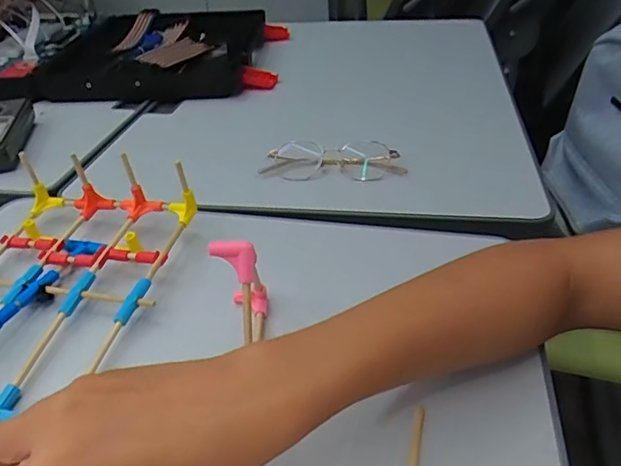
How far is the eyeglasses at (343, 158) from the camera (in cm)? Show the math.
Opposite edges: (258, 170), (406, 170)
True span: about 16.0 cm
Span in pixels = 406 - 258 = 148 px
Focal length: about 530 px
Distance from the camera = focal length * true span / span in pixels = 530 * 16.0 / 148 = 57.3 cm
